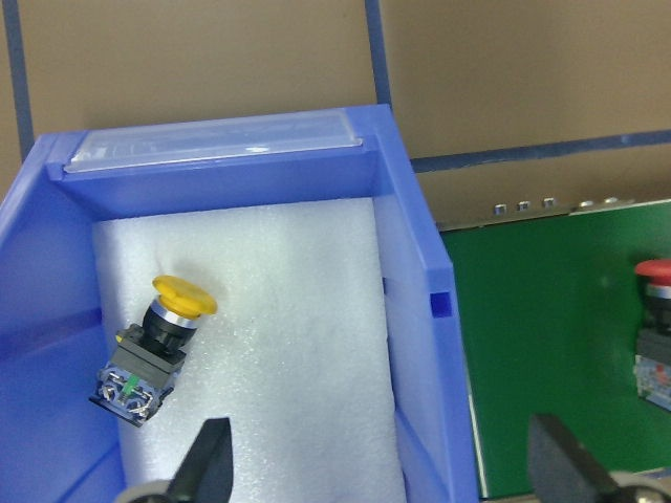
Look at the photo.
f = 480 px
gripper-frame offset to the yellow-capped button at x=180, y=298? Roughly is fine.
10 centimeters left, 2 centimeters up and 11 centimeters forward

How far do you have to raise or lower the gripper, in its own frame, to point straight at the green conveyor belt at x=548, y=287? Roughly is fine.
3 centimeters up

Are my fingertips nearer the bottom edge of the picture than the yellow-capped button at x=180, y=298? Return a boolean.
true

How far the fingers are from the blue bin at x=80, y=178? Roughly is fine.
20 centimeters

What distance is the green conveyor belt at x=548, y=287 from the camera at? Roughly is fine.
26 centimeters

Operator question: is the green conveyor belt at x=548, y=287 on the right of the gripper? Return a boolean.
true

